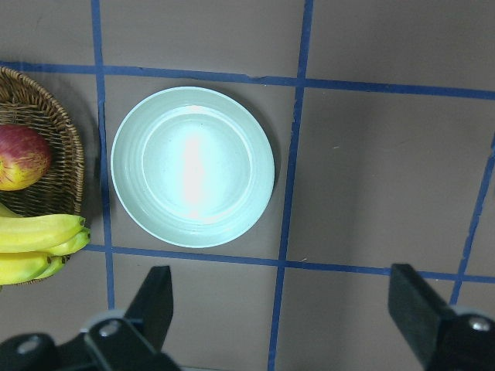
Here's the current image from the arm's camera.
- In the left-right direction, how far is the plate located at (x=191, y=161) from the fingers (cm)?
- 9.5cm left
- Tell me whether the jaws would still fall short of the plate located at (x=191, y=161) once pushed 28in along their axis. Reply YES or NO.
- NO
